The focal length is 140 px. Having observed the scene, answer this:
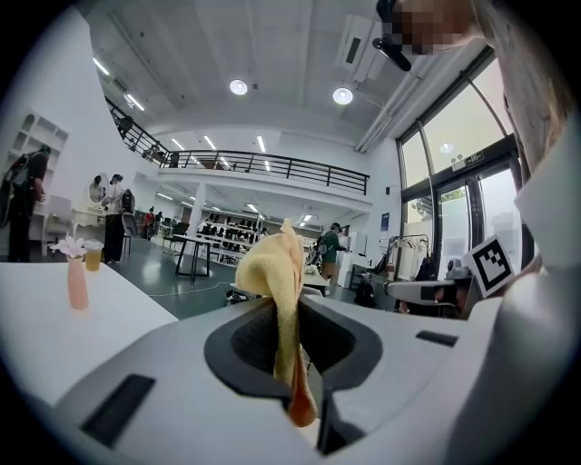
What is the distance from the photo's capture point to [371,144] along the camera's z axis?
3.86 metres

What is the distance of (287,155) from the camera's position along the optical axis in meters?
4.28

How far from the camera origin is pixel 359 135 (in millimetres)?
4129

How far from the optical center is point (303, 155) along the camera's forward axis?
14.038 feet

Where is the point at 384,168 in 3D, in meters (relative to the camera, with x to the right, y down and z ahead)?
(2.776, -1.733, 3.299)

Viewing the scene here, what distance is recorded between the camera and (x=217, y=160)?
403.0 centimetres

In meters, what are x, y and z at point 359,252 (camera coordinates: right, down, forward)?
(2.130, 0.725, 3.782)

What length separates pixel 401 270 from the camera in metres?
2.47

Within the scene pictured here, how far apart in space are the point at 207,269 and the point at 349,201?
4073 millimetres

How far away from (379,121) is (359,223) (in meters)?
3.31

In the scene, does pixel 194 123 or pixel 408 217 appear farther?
pixel 194 123

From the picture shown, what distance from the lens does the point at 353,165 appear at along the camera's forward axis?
13.885 feet

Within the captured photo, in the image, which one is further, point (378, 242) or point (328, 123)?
point (328, 123)

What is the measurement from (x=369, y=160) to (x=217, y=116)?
5883 mm

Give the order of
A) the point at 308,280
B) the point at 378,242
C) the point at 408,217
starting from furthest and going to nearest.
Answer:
the point at 378,242 → the point at 408,217 → the point at 308,280

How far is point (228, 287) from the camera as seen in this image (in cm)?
219.1

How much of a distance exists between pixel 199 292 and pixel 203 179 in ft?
11.57
